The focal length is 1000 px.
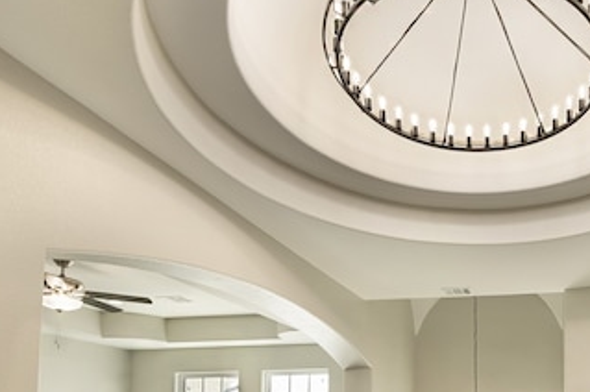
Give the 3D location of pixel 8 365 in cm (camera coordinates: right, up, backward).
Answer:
(-120, -71, -428)

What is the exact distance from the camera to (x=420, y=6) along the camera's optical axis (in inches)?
247

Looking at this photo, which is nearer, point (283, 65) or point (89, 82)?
point (89, 82)

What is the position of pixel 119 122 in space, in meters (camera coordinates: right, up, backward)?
(-0.90, 0.37, -5.22)

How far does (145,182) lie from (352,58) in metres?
1.74

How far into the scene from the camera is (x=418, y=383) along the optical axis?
1336 cm

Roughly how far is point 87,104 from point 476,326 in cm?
926

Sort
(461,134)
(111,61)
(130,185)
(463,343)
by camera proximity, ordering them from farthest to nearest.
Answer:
(463,343) → (461,134) → (130,185) → (111,61)

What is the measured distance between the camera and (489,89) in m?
6.85

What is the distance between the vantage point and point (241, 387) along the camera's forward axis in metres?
14.1

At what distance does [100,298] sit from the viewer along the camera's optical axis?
9736 millimetres

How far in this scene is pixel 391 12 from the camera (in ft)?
20.8

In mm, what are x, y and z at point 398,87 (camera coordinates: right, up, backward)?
(702, 732, -6788)

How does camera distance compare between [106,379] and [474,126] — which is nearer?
[474,126]

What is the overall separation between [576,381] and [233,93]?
559cm

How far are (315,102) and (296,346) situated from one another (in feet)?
27.1

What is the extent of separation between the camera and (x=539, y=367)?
13.1 metres

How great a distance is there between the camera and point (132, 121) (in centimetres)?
519

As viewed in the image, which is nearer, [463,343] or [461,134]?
[461,134]

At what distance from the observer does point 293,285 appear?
312 inches

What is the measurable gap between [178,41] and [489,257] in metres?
3.95

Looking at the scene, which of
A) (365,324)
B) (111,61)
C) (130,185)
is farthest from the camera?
(365,324)

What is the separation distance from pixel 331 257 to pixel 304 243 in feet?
1.96
